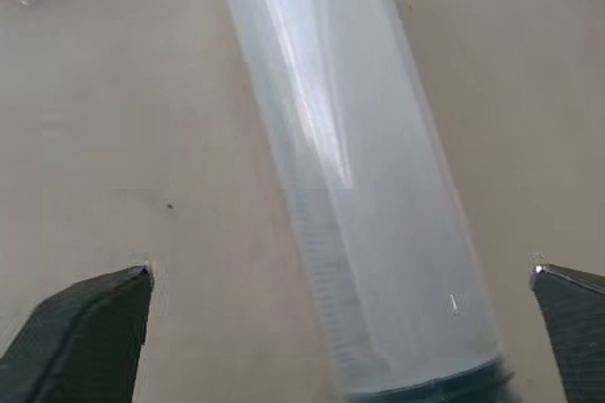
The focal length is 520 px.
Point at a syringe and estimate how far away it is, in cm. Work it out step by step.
Pixel: (375, 225)
Opposite edges: (287, 200), (443, 157)
Size in the image = sqrt((443 - 287)^2 + (200 - 157)^2) = 162 px
Real size ≈ 4.3 cm
Depth = focal length * real size / size in the image = 520 * 4.3 / 162 = 13.8 cm
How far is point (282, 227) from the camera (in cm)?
13.3
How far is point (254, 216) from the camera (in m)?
0.133
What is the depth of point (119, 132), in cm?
13.3
